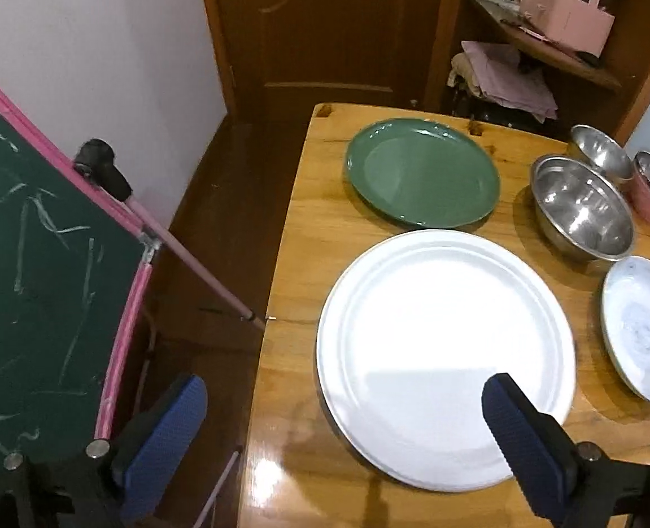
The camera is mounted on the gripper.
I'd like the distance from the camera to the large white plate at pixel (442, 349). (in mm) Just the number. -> 276
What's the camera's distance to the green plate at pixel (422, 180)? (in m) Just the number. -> 0.372
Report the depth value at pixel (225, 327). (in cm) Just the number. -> 100.5
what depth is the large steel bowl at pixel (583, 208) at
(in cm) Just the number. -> 34.1
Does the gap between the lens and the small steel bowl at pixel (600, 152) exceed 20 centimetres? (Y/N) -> Y
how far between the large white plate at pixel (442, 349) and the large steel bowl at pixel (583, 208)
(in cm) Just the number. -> 27.2
